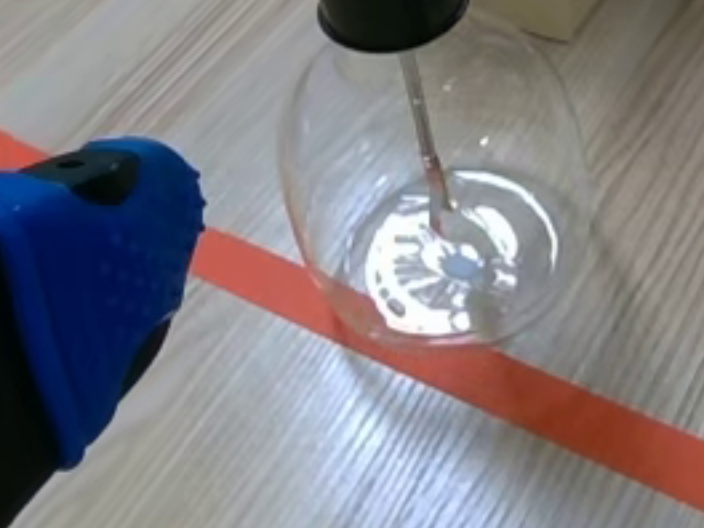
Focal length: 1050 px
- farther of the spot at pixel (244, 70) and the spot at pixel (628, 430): The spot at pixel (244, 70)
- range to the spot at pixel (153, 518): 33.8 centimetres
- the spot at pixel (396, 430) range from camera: 33.3 centimetres
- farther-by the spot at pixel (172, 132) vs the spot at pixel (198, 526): 10.0 centimetres
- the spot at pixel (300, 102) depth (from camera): 30.3 centimetres
